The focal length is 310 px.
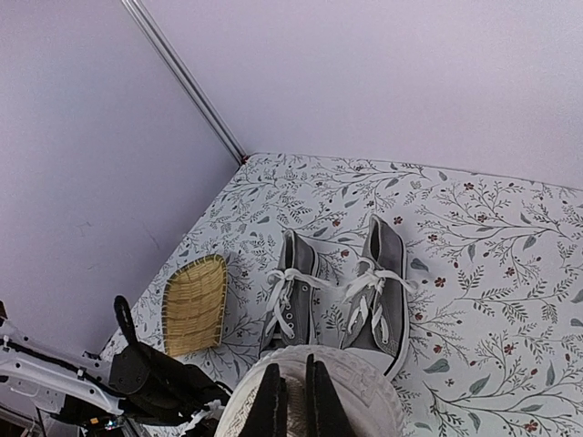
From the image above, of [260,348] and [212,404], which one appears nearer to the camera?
[212,404]

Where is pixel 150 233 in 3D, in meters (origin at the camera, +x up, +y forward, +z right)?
(-0.046, 0.776, -0.382)

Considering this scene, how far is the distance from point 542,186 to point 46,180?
3.255 ft

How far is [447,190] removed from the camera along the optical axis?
0.505 metres

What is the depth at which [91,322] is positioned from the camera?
67.2cm

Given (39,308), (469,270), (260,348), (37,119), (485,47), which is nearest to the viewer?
(485,47)

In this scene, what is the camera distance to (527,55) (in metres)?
0.288

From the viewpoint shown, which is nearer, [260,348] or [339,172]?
[260,348]

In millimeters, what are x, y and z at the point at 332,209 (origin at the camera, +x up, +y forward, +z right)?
(13, 602, 78)

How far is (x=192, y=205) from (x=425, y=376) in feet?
2.410

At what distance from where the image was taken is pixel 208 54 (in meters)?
0.643

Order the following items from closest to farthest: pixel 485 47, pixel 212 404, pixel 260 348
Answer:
pixel 212 404, pixel 485 47, pixel 260 348

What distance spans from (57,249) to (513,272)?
90.0 centimetres

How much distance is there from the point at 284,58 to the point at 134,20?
0.432 meters

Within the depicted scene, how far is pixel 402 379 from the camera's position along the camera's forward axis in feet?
1.140

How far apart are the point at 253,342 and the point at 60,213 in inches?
20.94

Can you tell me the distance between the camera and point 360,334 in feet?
1.207

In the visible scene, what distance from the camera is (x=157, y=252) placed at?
0.798 meters

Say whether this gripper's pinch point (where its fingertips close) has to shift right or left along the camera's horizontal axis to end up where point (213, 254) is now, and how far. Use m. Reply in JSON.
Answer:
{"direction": "left", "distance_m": 0.163}

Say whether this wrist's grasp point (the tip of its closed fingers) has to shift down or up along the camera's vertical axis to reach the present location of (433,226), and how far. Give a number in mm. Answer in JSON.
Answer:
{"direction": "up", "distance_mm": 36}

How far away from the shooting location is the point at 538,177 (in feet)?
1.361

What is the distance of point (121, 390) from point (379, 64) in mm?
566

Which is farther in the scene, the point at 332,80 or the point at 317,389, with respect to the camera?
the point at 332,80

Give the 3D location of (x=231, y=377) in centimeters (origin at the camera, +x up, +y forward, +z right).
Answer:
(-26.4, 45.6, -10.0)

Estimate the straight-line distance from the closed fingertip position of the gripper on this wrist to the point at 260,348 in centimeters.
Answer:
38.1

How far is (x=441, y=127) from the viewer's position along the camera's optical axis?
1.566 feet

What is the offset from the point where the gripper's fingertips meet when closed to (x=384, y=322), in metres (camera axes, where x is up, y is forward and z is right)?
(-0.083, 0.276, 0.116)
